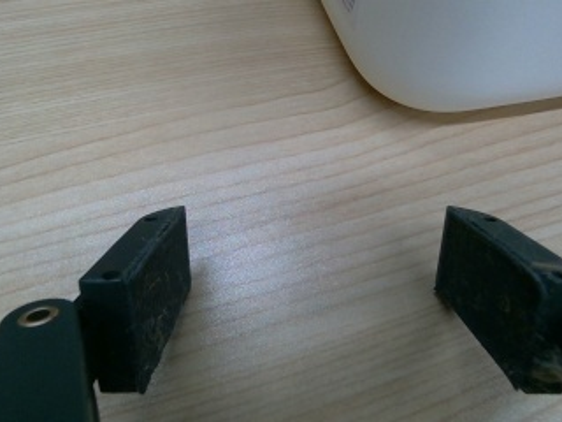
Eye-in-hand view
In camera coordinates, pixel (504, 146) has a depth of 6.4 in.
Depth-wise, of pixel (364, 81) and pixel (211, 218), the nearer is pixel (211, 218).
Pixel (392, 211) is at a depth of 5.7 in.
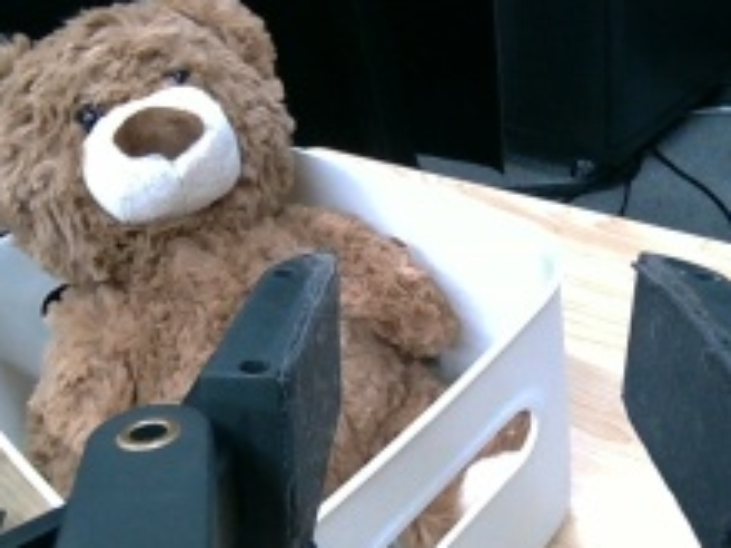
In camera coordinates, pixel (248, 405) has a depth of 3.0 in.
Depth-wise, of pixel (482, 242) and pixel (572, 138), the nearer is pixel (482, 242).
Pixel (392, 322) is at a depth of 12.2 in.
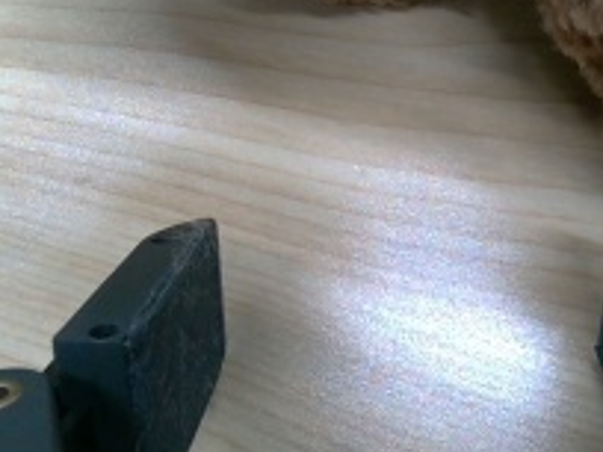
In camera coordinates, pixel (143, 196) has a depth of 4.9 in.
Pixel (13, 353) is at a depth of 4.3 in.
